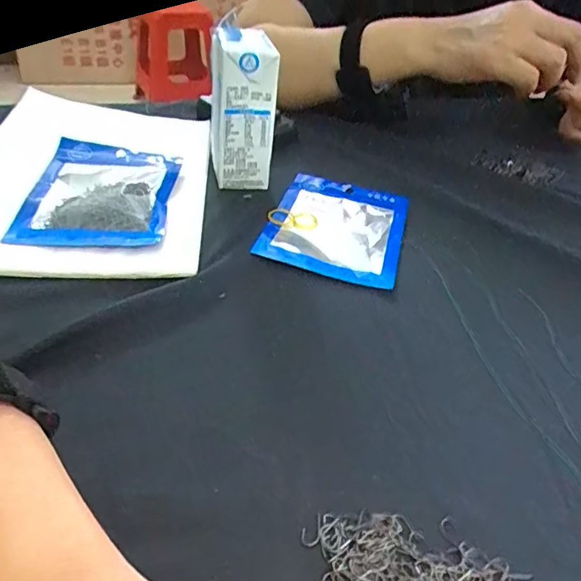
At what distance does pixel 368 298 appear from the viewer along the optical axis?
32.4 cm

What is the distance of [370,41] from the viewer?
465mm

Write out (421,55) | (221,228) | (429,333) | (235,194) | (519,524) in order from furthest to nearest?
(421,55), (235,194), (221,228), (429,333), (519,524)

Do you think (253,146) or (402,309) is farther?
(253,146)

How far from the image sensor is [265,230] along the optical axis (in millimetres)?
359

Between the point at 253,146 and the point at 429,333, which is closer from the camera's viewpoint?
the point at 429,333

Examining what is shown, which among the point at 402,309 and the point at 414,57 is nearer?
the point at 402,309

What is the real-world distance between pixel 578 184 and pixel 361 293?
290 mm

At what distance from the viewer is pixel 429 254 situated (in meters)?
0.364

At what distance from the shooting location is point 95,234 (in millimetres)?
318

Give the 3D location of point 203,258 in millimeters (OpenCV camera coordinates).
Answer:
(-56, -20, 320)

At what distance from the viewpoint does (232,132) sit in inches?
14.59

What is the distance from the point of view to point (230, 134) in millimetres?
372

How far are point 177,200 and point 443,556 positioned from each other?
0.979 ft

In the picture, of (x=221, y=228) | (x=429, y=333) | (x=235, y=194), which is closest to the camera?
(x=429, y=333)

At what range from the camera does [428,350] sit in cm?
31.1

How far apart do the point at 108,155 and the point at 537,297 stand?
34.0 cm

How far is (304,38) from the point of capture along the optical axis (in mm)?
465

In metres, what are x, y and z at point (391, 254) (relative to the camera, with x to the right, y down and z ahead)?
(0.072, -0.025, 0.354)

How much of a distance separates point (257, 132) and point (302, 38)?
0.491 ft

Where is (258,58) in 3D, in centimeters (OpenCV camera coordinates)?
(-2.1, -15.7, 33.6)

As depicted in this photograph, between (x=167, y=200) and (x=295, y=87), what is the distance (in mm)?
205

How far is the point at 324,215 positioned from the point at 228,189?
0.083 meters
